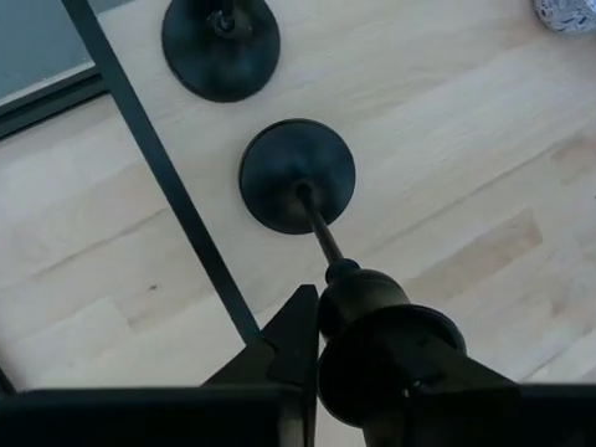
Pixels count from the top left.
Prompt: am i right that the point at column 520, row 56 is further from camera than the point at column 227, row 350
(yes/no)
Response: No.

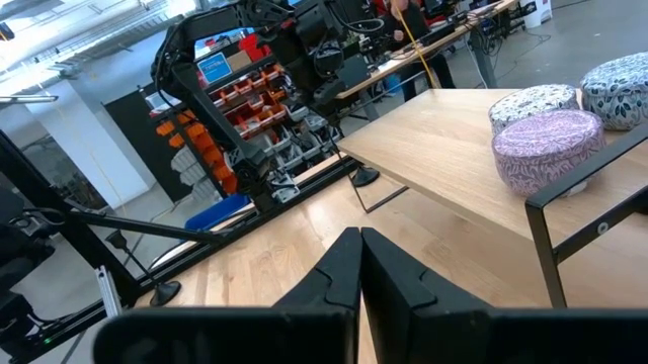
Prompt: am i right that the point at column 395, row 133 is further from camera than the point at column 605, row 25
(yes/no)
Response: No.

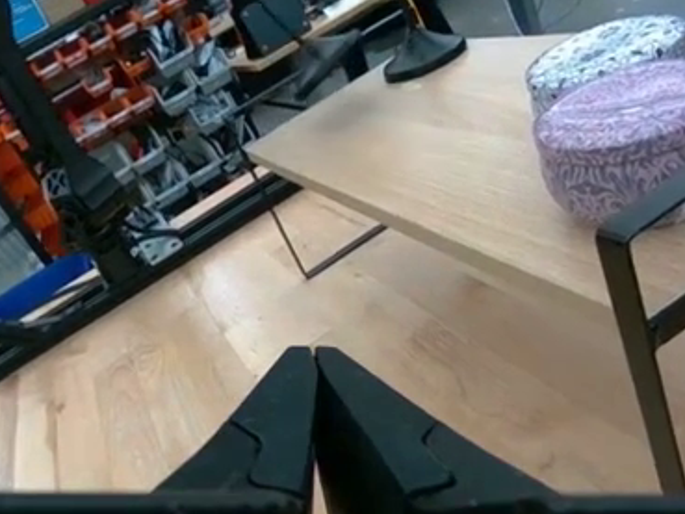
Prompt: am i right that the point at column 652, row 75 is further from camera than the point at column 205, row 310
(yes/no)
Response: No.

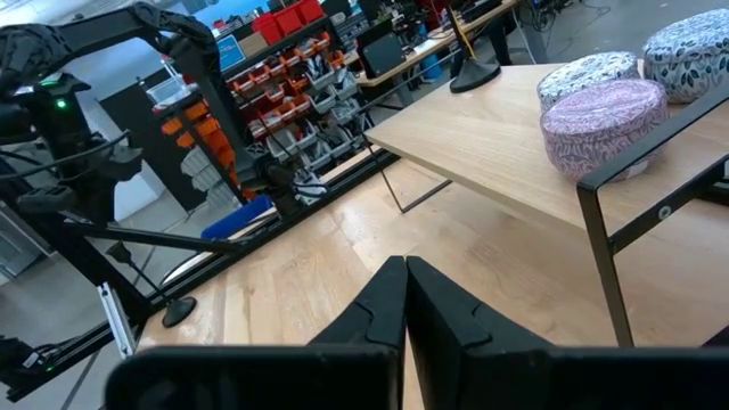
Prompt: am i right that the point at column 542, row 390 is further from camera than the point at column 340, row 272
(yes/no)
Response: No.

